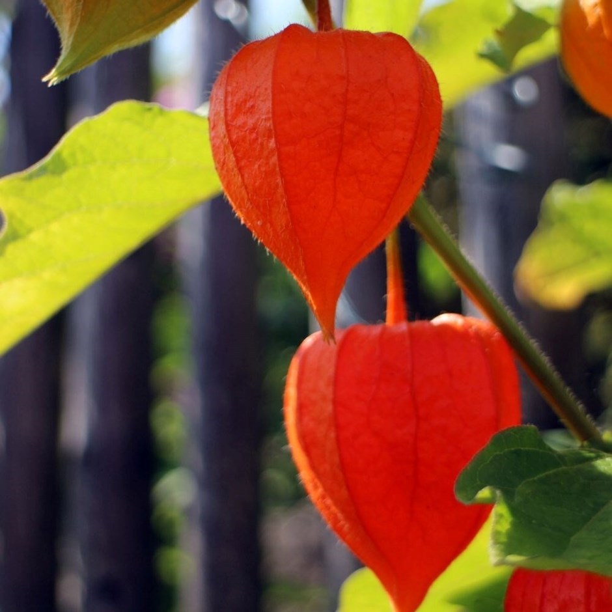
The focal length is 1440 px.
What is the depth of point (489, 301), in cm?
28.6
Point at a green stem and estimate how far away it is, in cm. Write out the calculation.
Pixel: (503, 322)
Endpoints: (413, 205), (595, 439)
Size in pixels = sqrt((595 - 413)**2 + (439 - 205)**2) = 296 px
Actual size ~ 5.9 cm
Distance = focal length * actual size / size in pixels = 1440 * 5.9 / 296 = 28.7 cm
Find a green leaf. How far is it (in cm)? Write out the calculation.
Pixel: (514, 38)
Endpoints: (488, 59), (540, 17)
Size in pixels = sqrt((540 - 488)**2 + (59 - 17)**2) = 67 px
Actual size ~ 1.4 cm
Distance = focal length * actual size / size in pixels = 1440 * 1.4 / 67 = 30.1 cm
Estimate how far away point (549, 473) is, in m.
0.255
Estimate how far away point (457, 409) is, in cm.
27.3
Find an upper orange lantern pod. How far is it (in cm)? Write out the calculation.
Pixel: (323, 147)
Endpoints: (323, 332), (336, 30)
Size in pixels = sqrt((336 - 323)**2 + (332 - 30)**2) = 302 px
Actual size ~ 5.2 cm
Distance = focal length * actual size / size in pixels = 1440 * 5.2 / 302 = 24.8 cm
